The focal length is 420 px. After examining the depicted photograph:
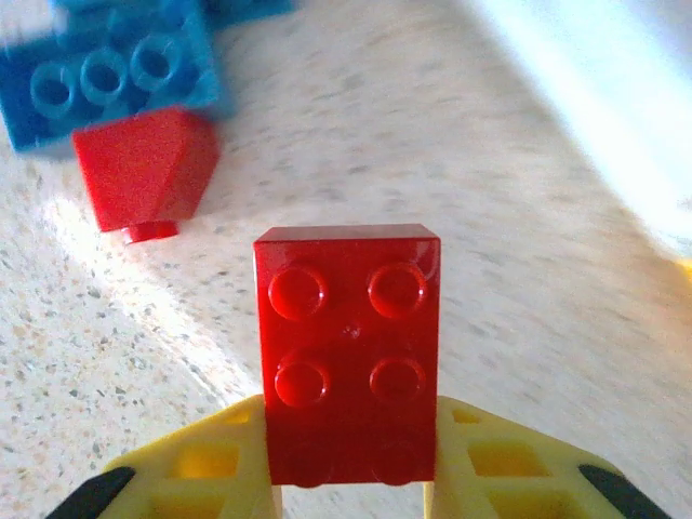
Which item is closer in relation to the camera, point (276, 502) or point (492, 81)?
point (276, 502)

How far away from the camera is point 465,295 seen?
0.151m

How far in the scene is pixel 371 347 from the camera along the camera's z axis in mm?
70

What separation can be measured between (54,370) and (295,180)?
0.380ft

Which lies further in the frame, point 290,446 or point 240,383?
point 240,383

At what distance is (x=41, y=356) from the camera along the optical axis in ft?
0.516

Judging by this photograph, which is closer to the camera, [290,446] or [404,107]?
[290,446]

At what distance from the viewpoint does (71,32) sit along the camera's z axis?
0.121 metres

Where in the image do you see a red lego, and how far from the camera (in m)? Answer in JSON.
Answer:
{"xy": [347, 353], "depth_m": 0.070}

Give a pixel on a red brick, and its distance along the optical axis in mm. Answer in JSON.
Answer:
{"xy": [147, 168], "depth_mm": 118}

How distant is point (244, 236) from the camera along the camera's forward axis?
0.150 metres

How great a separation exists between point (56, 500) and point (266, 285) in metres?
0.164

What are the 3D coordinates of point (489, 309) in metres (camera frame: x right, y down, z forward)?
(0.051, 0.016, 0.151)

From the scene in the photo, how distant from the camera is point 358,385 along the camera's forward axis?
0.071m

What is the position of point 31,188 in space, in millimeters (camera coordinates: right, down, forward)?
(-113, -27, 150)

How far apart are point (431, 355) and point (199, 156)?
0.097m

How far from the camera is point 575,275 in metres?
0.149

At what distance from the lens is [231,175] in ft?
0.485

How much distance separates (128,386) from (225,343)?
4.1cm
